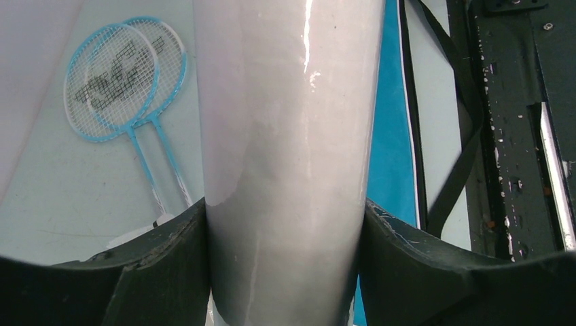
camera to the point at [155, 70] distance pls 481 mm
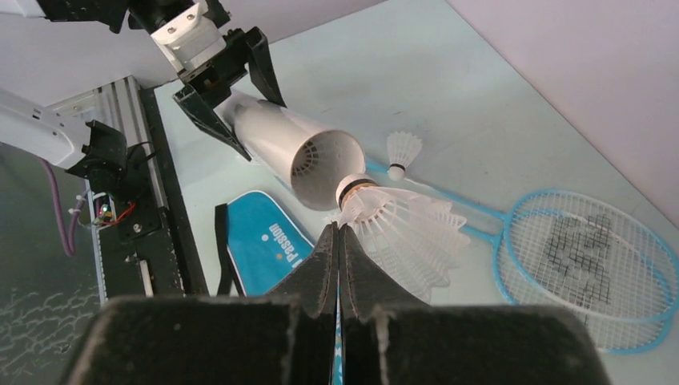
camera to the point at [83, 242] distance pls 595 mm
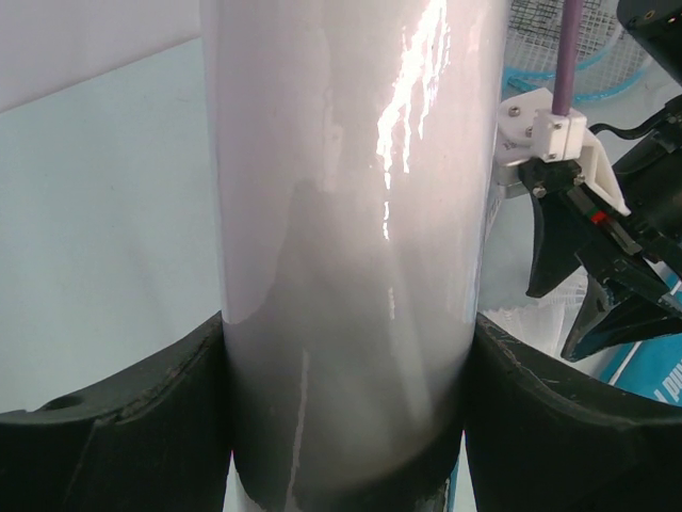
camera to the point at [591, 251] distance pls 226 mm
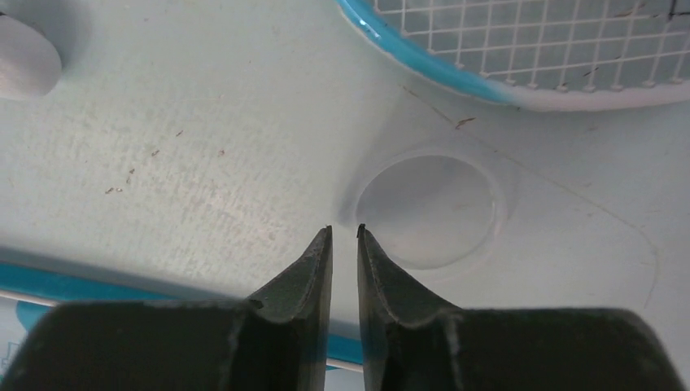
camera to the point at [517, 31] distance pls 116 mm
